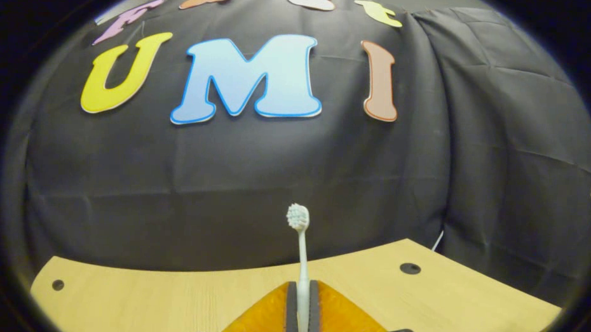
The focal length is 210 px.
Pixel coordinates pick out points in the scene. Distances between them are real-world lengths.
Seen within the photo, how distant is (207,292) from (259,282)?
0.127m

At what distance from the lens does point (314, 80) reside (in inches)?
20.05

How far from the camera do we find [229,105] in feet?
1.566

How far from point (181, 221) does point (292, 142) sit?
0.357m

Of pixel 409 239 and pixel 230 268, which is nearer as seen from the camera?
pixel 230 268

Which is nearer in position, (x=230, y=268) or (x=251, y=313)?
(x=251, y=313)

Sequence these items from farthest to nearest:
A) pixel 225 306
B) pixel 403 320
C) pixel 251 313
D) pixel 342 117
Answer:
pixel 342 117 > pixel 225 306 > pixel 403 320 > pixel 251 313

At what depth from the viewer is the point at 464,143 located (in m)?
0.551

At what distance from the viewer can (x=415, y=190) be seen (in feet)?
1.914

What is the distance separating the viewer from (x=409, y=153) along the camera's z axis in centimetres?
57.8

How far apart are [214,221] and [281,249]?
7.49 inches

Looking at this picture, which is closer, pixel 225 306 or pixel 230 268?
pixel 225 306

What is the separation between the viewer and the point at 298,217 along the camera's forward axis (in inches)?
6.06

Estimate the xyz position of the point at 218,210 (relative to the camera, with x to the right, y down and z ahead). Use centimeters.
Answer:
(-18.7, 11.7, 44.9)

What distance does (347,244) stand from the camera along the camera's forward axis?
52.7 cm

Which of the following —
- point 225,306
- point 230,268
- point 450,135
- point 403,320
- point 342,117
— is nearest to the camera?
point 403,320

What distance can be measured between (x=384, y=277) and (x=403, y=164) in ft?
1.274

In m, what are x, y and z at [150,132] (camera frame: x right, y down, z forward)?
(-0.379, -0.114, 0.427)

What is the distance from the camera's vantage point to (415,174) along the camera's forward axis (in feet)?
1.910

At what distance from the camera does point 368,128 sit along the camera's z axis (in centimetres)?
54.9

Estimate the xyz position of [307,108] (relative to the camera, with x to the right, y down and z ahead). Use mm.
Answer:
(29, -170, 506)

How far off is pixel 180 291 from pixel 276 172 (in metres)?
0.401

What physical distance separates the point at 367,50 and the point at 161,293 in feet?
3.169
